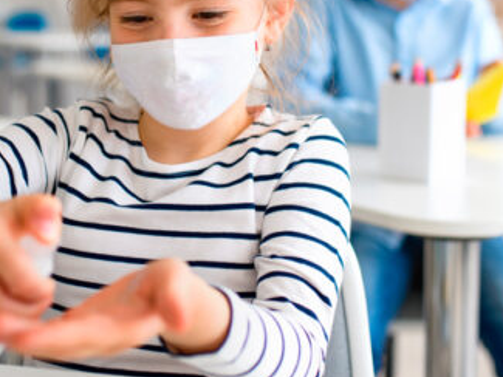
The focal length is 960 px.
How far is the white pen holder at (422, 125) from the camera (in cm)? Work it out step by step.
Endpoints: (424, 83), (424, 184)
True size ≈ 14.2 cm
Apparent size = 184 - 83 = 101 px
Distance from the camera = focal length × true size / apparent size = 960 × 14.2 / 101 = 135.0 cm
